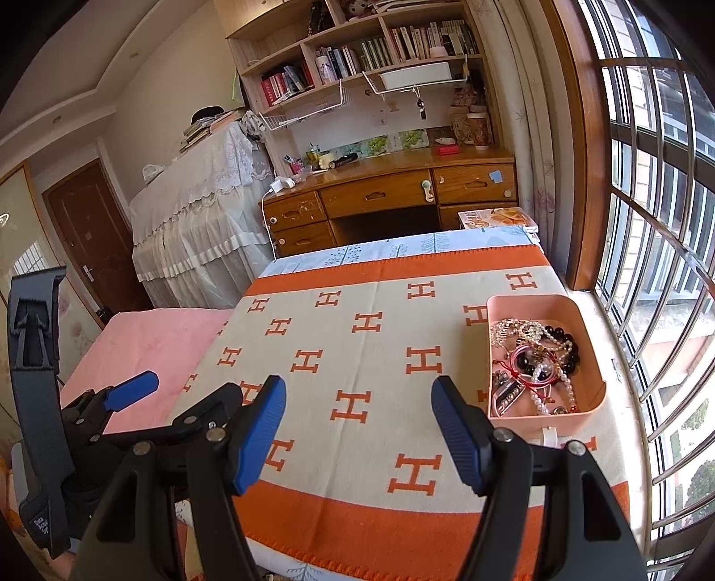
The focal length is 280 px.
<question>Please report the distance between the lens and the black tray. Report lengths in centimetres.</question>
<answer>This photo doesn't show any black tray.</answer>
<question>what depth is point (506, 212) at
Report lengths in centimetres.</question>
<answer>I'd estimate 81.3cm.</answer>
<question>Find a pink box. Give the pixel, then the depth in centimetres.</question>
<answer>(588, 378), 21.3cm</answer>
